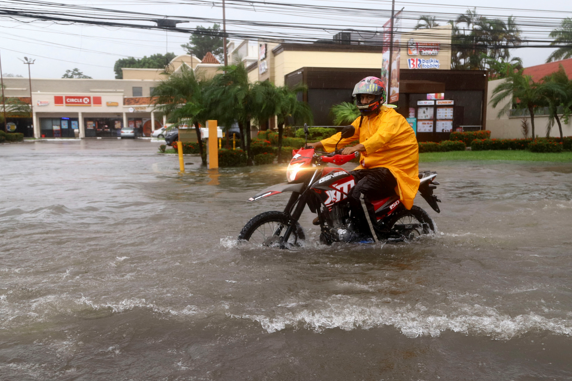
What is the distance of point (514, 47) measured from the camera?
18.8 metres

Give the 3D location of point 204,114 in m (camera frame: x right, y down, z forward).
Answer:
(-2.82, -2.65, 19.62)

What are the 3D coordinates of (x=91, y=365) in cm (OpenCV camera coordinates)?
(-113, 101, 331)

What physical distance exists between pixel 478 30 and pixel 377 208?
46.6m

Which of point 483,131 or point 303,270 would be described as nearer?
point 303,270

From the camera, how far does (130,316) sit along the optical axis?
4.10 metres

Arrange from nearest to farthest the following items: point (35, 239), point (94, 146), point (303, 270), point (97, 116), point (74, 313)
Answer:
point (74, 313) → point (303, 270) → point (35, 239) → point (94, 146) → point (97, 116)

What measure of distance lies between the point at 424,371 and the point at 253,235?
125 inches

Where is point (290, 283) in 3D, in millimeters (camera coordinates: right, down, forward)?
(41, 797, 4802)

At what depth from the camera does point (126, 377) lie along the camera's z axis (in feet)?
10.3

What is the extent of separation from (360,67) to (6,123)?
4606cm

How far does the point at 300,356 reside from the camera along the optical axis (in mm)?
3370

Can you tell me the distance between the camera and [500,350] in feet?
11.1

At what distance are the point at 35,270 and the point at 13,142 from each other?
48945 mm

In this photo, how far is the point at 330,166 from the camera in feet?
19.2

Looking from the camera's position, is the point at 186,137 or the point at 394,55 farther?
the point at 186,137

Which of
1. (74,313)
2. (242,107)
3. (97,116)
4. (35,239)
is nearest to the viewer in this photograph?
(74,313)

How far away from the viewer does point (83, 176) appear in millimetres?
15877

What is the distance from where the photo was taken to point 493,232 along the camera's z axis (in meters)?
7.09

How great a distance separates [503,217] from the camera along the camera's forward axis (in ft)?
27.2

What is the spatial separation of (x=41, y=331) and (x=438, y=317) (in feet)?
8.94

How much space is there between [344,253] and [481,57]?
149ft

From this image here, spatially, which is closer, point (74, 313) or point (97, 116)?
point (74, 313)
